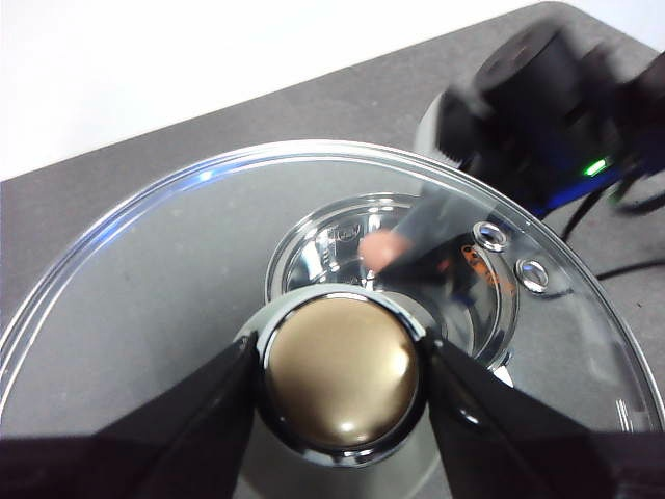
- I'm wondering how far pixel x=646, y=16 is from pixel x=213, y=437. Measure in metres.
- 1.240 m.
- Which one is deeper in the image, pixel x=646, y=16 or pixel x=631, y=308?
- Pixel x=646, y=16.
- What distance is pixel x=102, y=130 from the camera at (metres)?
- 0.743 m.
- Tell me the distance between the camera and pixel x=236, y=44. Measure in metres.
- 0.762 m.
- I'm trying to tell which is farther from the camera, pixel x=371, y=294 or pixel x=213, y=437.
- Pixel x=371, y=294.
- Along the viewing direction, how far away is pixel x=213, y=31 (metres)?
- 0.729 m.
